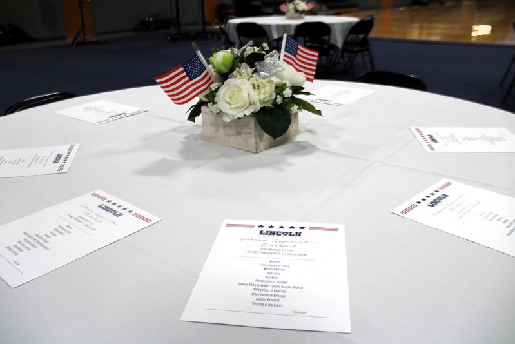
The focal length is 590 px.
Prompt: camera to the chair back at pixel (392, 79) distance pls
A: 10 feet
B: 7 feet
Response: A

